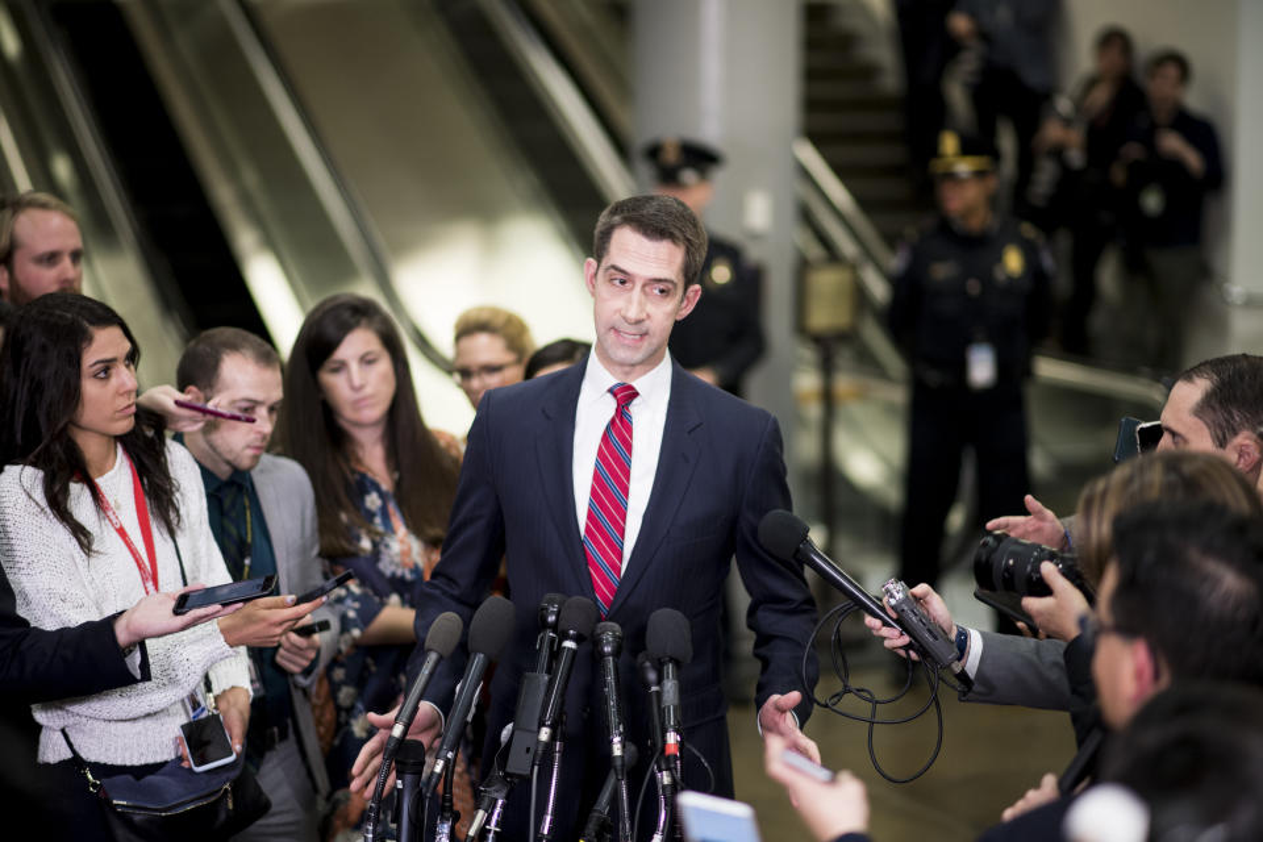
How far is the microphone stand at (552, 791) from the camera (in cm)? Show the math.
Edges: (560, 720), (542, 841)
Physical size ≈ 18.6 cm
Size in pixels = sqrt((560 - 542)^2 + (841 - 720)^2) = 122 px
Focal length ≈ 1370 px
Depth = focal length * physical size / size in pixels = 1370 * 18.6 / 122 = 208.9 cm
